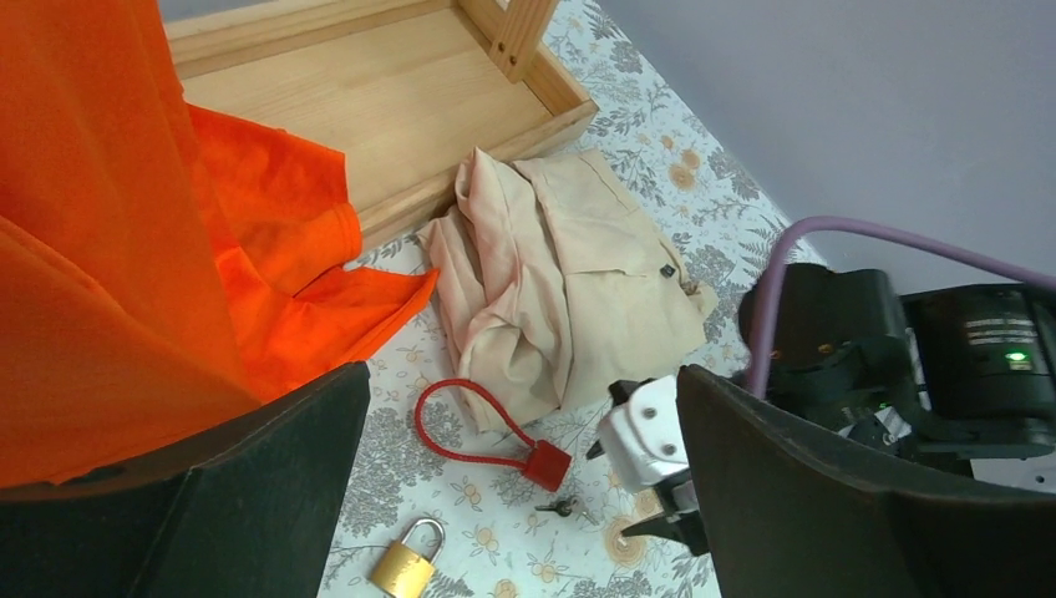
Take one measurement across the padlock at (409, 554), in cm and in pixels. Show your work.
Physical size: about 3.5 cm
Edge pixels: (394, 543), (432, 572)
Size in the image = sqrt((432 - 394)^2 + (572 - 543)^2) = 48 px
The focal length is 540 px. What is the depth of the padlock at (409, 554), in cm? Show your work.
Distance = focal length * physical size / size in the image = 540 * 3.5 / 48 = 39.4 cm
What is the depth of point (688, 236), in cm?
64.6
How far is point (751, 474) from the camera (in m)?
0.099
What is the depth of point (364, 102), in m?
0.536
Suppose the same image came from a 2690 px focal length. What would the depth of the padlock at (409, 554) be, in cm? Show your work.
Distance = focal length * physical size / size in the image = 2690 * 3.5 / 48 = 196.1 cm
